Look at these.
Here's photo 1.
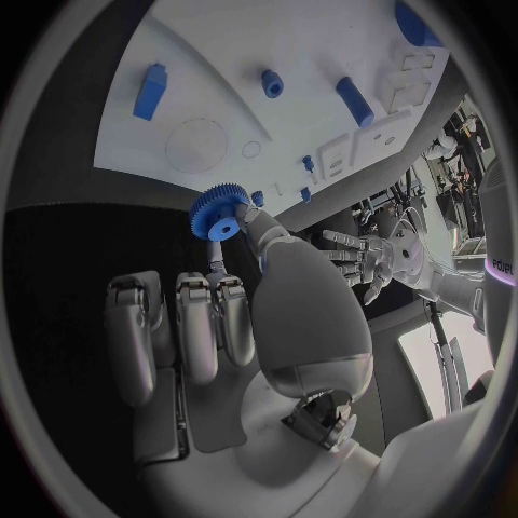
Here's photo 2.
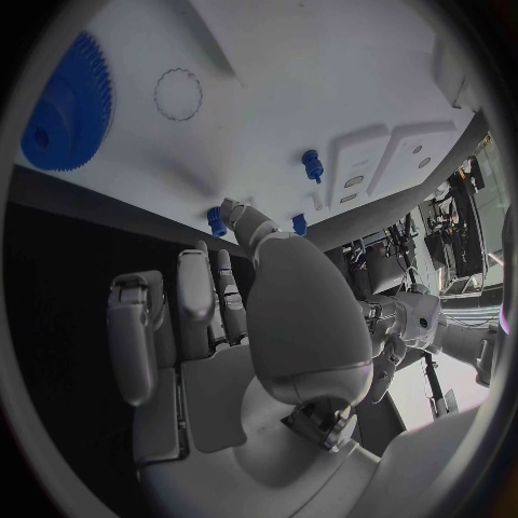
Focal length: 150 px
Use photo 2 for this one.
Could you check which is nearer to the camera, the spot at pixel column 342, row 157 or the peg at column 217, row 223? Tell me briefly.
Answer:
The spot at pixel column 342, row 157 is nearer.
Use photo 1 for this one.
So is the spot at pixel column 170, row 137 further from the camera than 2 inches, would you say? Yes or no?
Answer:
Yes.
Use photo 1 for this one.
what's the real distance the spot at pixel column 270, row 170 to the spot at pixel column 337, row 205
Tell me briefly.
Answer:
Roughly 18.4 inches.
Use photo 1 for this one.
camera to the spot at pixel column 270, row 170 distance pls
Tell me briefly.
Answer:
About 7.7 inches from the camera.
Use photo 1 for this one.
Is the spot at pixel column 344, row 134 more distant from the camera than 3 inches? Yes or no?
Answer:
Yes.
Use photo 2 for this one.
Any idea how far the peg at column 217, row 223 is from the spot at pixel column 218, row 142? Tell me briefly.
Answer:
That's roughly 2.7 inches.
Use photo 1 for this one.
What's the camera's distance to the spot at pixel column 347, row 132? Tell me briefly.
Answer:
5.4 inches.
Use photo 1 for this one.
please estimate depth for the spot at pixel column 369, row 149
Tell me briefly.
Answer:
I'd estimate 7.2 inches.
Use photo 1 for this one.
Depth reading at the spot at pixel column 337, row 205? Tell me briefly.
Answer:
Around 20.9 inches.
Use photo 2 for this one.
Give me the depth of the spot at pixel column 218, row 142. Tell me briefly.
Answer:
3.0 inches, roughly.
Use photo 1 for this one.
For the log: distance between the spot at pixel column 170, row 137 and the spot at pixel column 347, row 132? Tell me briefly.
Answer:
That's roughly 7.9 inches.
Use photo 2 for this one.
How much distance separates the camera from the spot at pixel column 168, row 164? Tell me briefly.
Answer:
Somewhere near 3.0 inches.
